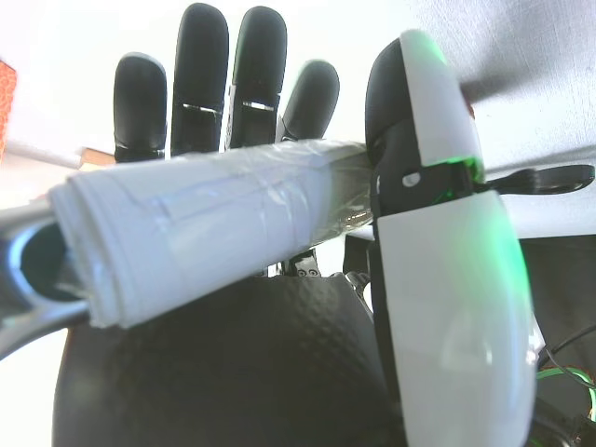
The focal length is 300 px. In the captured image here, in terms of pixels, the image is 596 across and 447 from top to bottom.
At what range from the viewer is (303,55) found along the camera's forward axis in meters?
0.147

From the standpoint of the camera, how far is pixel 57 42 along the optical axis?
14.0 centimetres

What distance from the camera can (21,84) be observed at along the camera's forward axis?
172 millimetres

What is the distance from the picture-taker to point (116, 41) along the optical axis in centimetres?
14.0

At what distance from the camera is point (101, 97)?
0.619 ft

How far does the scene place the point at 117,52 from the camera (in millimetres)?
148

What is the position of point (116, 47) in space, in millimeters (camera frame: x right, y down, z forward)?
(-94, -99, 145)

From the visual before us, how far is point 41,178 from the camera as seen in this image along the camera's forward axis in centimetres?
29.9

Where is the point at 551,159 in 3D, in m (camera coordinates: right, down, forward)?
(0.213, -0.068, 0.239)

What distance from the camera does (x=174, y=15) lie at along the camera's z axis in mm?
125

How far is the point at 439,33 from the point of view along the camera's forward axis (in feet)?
0.421

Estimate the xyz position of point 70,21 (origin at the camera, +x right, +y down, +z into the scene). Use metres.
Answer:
(-0.106, -0.101, 0.128)
